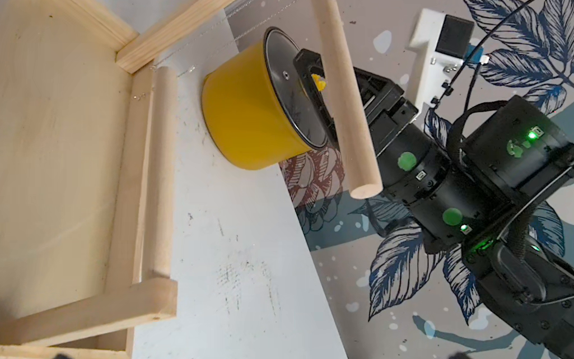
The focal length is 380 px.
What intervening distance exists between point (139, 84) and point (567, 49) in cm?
55.2

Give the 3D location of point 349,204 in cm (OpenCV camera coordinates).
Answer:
(11.1, 4.0, 70.3)

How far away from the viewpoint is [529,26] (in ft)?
1.773

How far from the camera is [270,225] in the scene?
587 millimetres

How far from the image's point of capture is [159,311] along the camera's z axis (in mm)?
177

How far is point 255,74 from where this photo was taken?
0.461 meters

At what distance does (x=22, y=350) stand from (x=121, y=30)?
0.947 feet

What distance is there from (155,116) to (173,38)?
0.559ft

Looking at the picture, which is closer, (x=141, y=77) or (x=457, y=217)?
(x=457, y=217)

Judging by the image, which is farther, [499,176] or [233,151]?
[233,151]

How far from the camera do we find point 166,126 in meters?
0.219

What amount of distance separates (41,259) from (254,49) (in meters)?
0.325

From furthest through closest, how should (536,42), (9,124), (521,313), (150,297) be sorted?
1. (536,42)
2. (521,313)
3. (9,124)
4. (150,297)

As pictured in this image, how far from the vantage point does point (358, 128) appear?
209 millimetres

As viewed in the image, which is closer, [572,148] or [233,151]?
[572,148]

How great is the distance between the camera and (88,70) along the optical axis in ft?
1.181

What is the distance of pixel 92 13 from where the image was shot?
0.356 metres

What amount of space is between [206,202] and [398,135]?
0.250 m

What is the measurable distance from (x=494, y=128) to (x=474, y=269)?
108 millimetres

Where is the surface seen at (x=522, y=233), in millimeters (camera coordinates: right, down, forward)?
(184, 38, 316)

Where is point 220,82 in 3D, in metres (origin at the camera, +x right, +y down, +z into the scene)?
(-0.092, -0.125, 0.503)

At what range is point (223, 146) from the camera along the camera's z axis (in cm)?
52.0

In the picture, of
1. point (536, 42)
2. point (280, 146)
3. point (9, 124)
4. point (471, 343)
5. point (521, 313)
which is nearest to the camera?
point (9, 124)
